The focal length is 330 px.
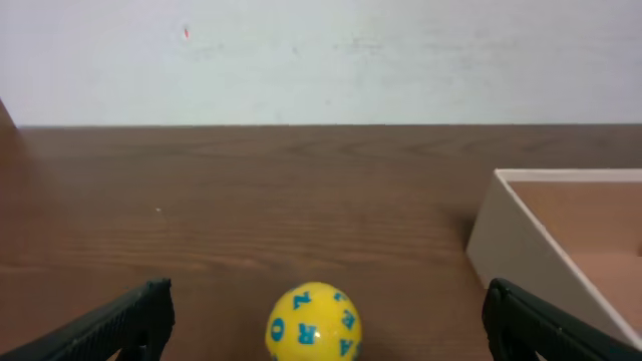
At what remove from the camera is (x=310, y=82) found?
56.7 centimetres

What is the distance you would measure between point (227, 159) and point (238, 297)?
0.26 metres

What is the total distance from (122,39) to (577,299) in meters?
0.66

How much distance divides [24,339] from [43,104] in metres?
0.50

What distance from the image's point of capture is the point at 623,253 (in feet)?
1.06

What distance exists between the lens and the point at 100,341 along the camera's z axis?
0.228 feet

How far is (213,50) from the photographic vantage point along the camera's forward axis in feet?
1.76

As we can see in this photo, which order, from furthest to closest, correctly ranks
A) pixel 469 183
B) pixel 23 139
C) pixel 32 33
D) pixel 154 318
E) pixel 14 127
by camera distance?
pixel 14 127 → pixel 23 139 → pixel 32 33 → pixel 469 183 → pixel 154 318

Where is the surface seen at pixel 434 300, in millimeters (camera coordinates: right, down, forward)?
(100, 107, 292)

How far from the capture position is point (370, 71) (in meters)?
0.56

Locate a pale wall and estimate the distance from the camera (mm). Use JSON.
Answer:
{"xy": [321, 60], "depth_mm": 545}

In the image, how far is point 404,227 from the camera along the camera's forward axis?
374mm

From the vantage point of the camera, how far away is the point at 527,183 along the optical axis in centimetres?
28.5

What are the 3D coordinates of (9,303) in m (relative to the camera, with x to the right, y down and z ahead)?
(-0.277, 0.108, 0.285)

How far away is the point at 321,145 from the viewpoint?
542 mm

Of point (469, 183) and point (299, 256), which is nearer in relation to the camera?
point (299, 256)

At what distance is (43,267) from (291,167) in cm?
30.1

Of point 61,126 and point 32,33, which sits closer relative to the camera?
point 32,33
